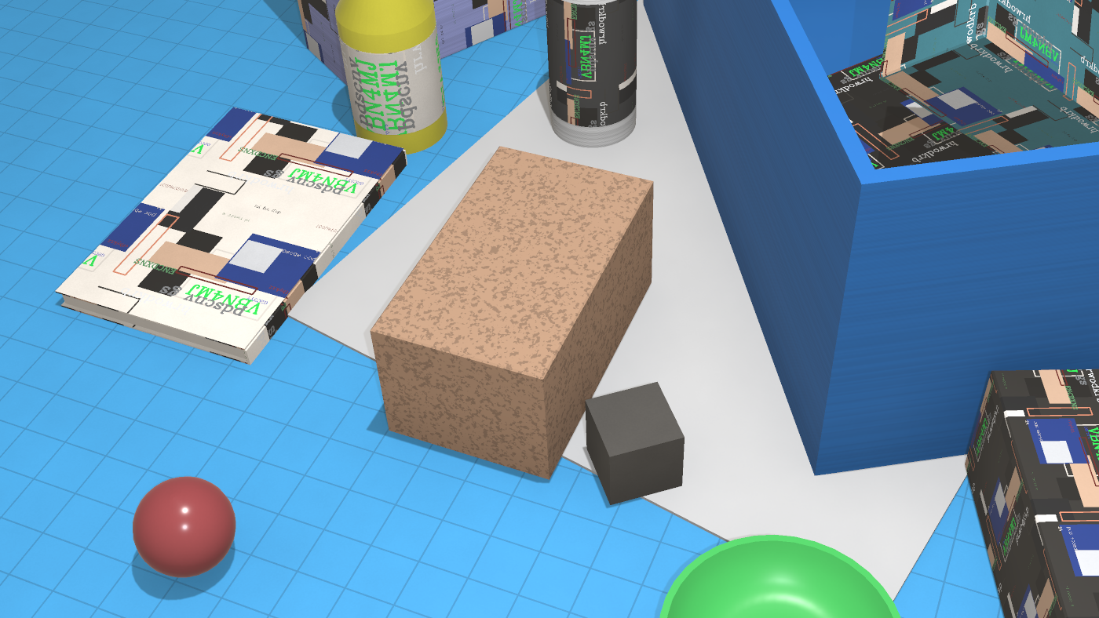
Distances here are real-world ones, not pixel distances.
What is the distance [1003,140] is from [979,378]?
13.6 cm

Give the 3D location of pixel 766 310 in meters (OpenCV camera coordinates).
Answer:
(0.106, 0.001, 0.654)

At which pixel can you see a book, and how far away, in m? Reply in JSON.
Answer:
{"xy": [235, 234], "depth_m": 0.723}

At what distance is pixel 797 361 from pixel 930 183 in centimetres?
14.0

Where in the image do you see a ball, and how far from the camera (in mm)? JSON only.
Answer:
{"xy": [184, 527], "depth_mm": 552}

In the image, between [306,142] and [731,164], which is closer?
[731,164]

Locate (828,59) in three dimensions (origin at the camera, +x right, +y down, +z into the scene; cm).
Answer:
(17.3, -15.5, 82.8)

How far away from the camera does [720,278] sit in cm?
69.7

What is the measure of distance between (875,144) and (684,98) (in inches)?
4.53

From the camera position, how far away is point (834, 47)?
837 mm

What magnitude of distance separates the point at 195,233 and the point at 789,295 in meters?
0.325

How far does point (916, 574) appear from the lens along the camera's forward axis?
56.6 centimetres

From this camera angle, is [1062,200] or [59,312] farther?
[59,312]

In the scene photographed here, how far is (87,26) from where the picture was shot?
89.7 centimetres

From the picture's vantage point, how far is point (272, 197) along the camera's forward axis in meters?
0.743

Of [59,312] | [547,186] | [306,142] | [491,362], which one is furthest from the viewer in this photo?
[306,142]

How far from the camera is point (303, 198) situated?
0.742 m

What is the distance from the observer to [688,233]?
72.3cm

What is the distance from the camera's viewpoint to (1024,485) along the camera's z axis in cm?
51.9
